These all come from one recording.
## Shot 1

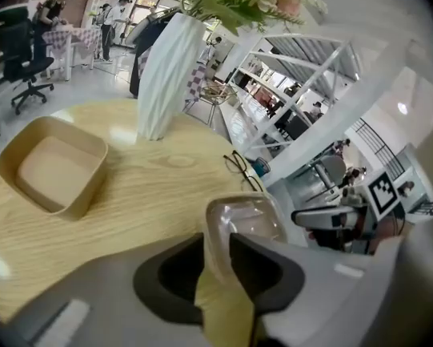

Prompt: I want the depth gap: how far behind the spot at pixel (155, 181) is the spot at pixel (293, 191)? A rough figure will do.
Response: Approximately 53 inches.

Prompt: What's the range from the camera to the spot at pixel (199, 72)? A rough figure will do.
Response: Approximately 41 inches.

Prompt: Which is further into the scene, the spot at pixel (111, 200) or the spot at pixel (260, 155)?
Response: The spot at pixel (260, 155).

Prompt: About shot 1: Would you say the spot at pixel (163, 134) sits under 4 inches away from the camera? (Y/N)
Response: N.

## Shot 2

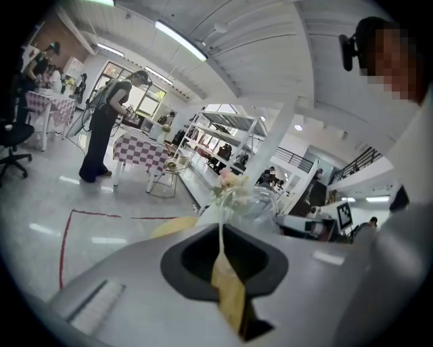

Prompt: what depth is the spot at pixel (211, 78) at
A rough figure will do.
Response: Approximately 91 inches.

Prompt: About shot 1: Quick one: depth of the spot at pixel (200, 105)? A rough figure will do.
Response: Approximately 87 inches.

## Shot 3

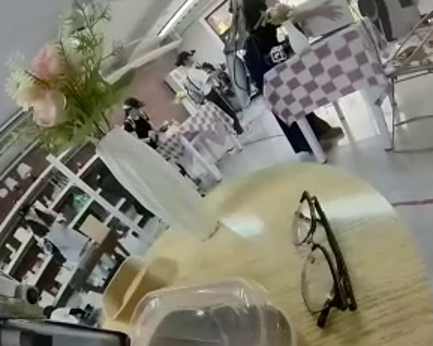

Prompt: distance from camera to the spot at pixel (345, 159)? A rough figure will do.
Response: Approximately 60 inches.

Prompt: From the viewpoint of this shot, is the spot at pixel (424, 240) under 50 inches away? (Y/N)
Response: Y.

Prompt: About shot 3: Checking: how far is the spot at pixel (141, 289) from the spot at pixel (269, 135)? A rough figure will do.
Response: Approximately 116 inches.

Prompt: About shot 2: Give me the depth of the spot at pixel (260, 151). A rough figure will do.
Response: Approximately 68 inches.

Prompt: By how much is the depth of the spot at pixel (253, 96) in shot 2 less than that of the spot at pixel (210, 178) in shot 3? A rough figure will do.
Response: 42 inches.

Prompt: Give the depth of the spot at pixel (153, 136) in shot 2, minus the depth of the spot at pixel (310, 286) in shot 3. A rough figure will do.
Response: 47 inches.

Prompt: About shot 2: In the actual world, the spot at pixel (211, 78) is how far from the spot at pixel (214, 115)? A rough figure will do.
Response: Approximately 53 inches.

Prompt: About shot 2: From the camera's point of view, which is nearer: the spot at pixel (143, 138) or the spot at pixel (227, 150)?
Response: The spot at pixel (143, 138).

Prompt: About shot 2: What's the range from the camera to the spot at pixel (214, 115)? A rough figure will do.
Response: Approximately 90 inches.

